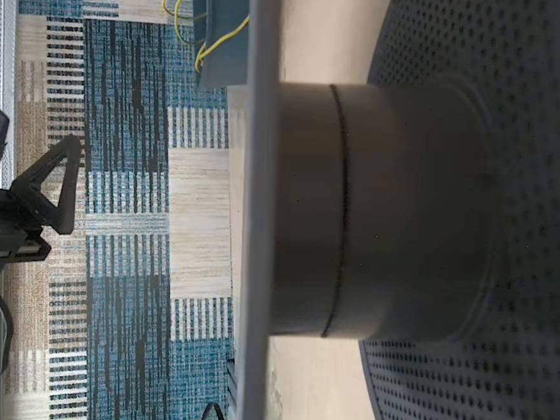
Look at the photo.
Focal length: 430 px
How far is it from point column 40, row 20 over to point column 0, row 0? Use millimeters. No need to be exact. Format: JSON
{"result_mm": 63}

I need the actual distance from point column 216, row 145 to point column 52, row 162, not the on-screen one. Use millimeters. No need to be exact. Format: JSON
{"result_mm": 436}

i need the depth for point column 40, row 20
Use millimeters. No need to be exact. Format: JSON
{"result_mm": 719}

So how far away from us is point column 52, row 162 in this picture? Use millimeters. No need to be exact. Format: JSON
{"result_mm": 367}

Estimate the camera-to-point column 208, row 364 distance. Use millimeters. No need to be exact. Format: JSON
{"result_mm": 767}

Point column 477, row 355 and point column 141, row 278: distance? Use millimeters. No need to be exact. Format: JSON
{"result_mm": 684}

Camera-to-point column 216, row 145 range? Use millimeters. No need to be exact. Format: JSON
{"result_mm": 789}

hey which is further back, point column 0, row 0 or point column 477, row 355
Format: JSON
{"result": "point column 0, row 0"}

